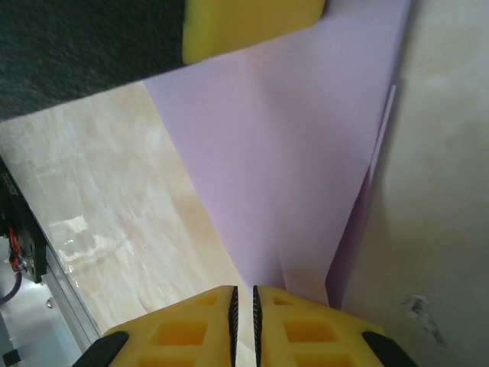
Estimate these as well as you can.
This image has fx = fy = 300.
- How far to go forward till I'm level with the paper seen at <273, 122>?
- 15mm.
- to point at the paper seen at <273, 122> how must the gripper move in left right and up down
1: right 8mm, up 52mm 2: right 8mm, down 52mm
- 1
